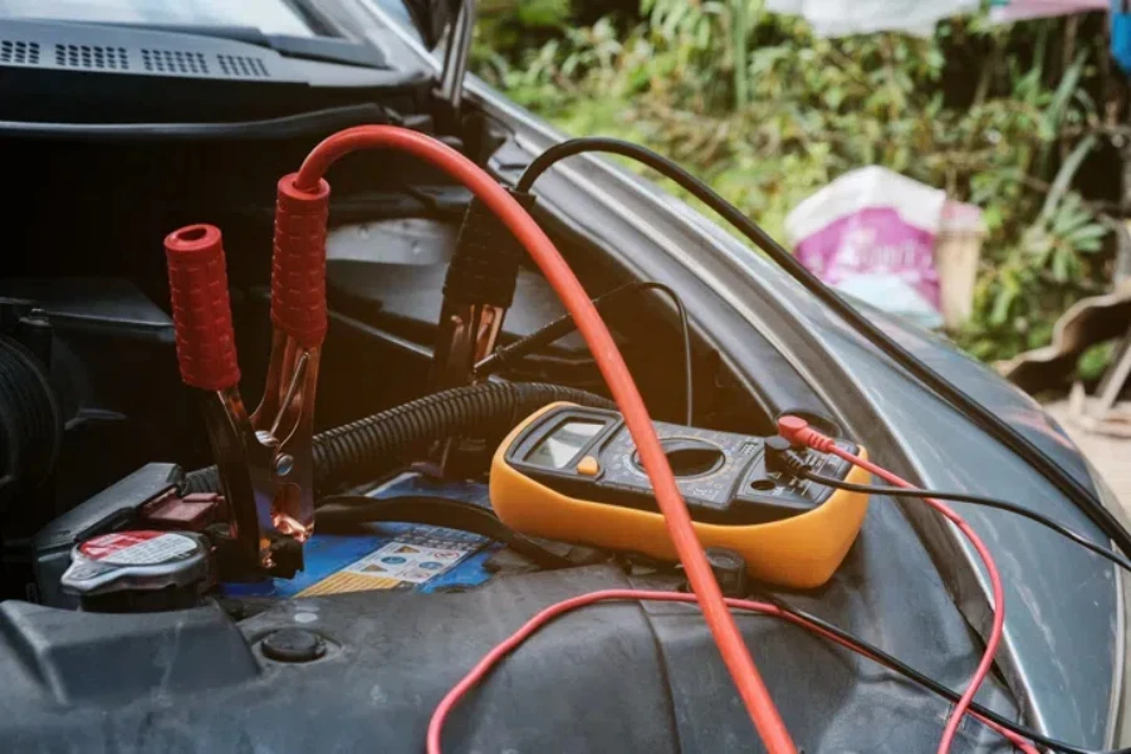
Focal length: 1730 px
What would you say the width of the alligator clip at (289, 387) is? In millimeters, please. Just the number. -> 58
How wide does the red insulated clamp grip at (300, 262) measure? In millimeters, please. Just the number. -> 23
Between the red insulated clamp grip at (300, 262) and the alligator clip at (289, 387), which object is physically bigger? -> alligator clip
how far away is the black wire at (432, 518) from the camera in this shot
In millimeters, please. Just the number. -> 895
Quick check: how far is the multimeter rubber casing at (713, 483) from the alligator clip at (289, 387)? In millimeters, please. Just the number. -> 197
